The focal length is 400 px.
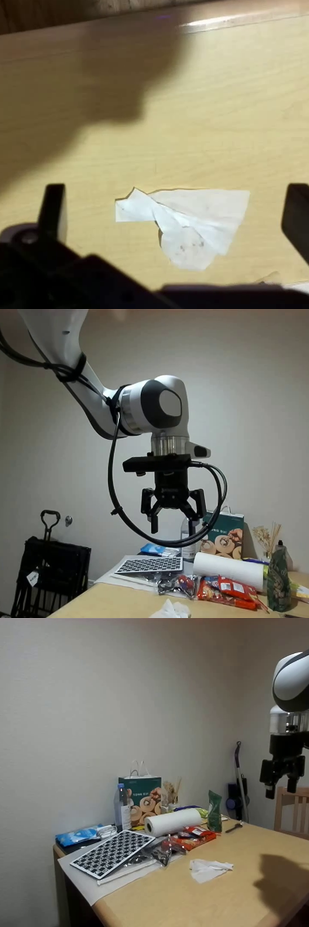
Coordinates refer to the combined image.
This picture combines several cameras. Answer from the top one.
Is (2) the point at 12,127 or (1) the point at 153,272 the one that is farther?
(1) the point at 153,272

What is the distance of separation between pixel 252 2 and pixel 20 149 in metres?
0.303

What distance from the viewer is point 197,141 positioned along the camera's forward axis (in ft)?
1.601

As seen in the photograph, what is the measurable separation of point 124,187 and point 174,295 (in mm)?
407

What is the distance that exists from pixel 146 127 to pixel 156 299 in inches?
15.47

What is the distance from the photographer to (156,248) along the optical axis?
54.9cm

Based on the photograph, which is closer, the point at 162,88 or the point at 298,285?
the point at 162,88

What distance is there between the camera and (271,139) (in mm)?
497

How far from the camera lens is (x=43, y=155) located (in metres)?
0.473

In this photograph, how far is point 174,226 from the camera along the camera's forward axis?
1.749 ft

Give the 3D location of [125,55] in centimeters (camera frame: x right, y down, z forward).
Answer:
(-3.2, -10.6, 43.6)

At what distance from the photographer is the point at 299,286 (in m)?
0.602

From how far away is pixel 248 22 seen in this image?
1.435 ft

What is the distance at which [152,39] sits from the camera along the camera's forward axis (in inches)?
17.02

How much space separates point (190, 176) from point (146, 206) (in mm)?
66

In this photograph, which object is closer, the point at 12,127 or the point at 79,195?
the point at 12,127

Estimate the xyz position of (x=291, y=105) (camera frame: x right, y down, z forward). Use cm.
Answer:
(15.3, -5.6, 48.1)
